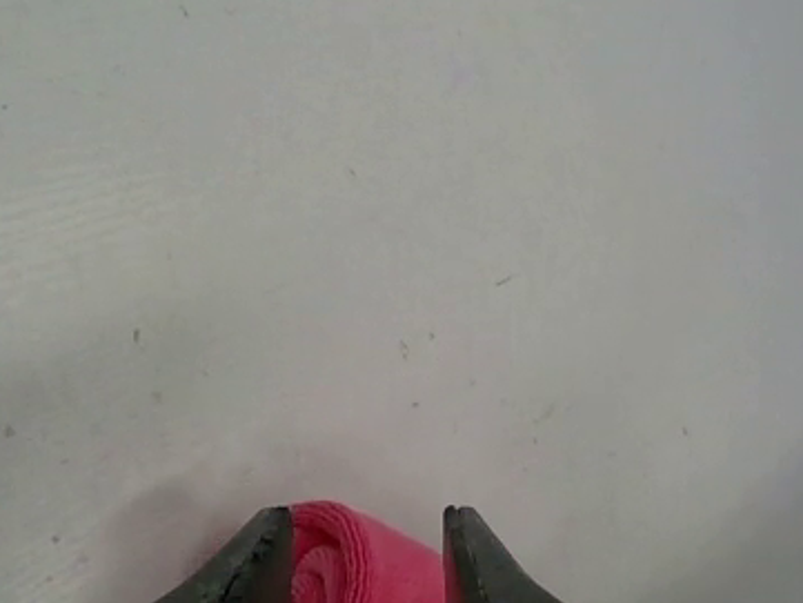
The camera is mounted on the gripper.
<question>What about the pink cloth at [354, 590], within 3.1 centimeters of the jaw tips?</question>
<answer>no</answer>
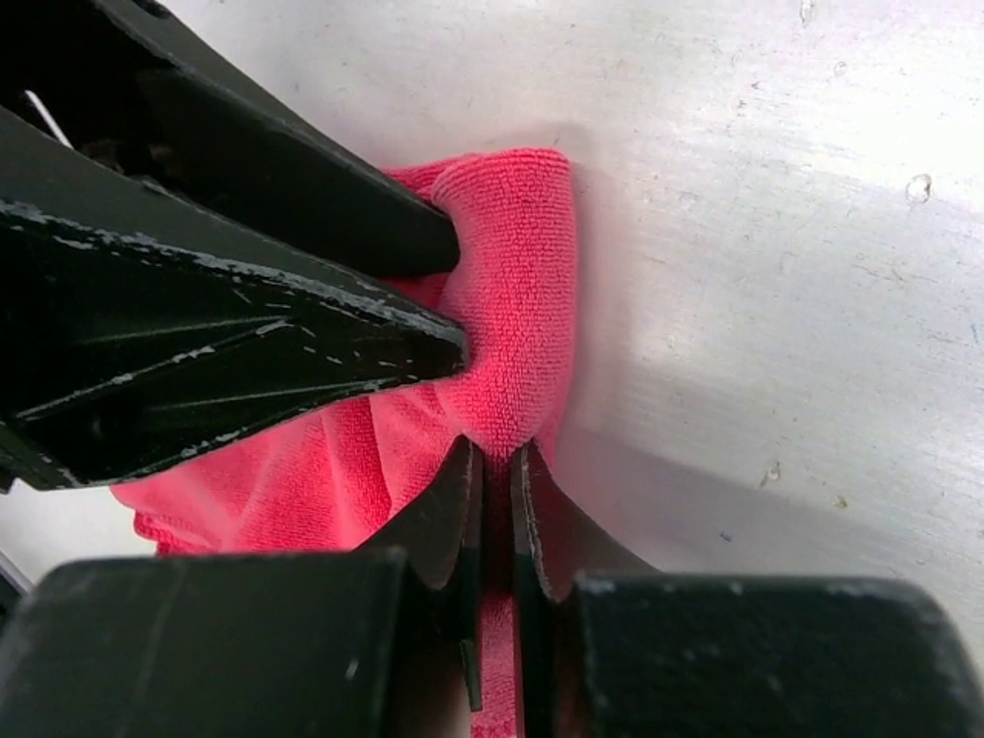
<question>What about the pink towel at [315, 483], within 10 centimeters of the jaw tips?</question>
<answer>yes</answer>
